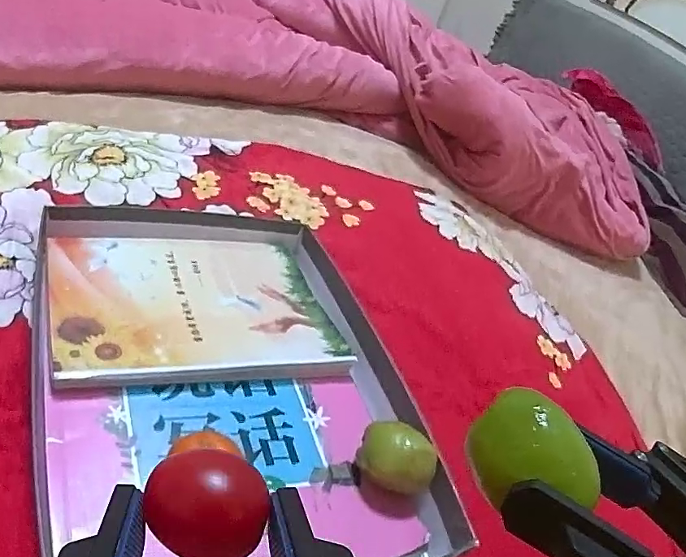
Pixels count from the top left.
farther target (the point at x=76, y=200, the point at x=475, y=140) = point at x=475, y=140
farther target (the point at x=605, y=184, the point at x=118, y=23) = point at x=605, y=184
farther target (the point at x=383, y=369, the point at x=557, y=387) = point at x=557, y=387
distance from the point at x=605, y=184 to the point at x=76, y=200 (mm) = 941
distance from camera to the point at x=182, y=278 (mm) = 350
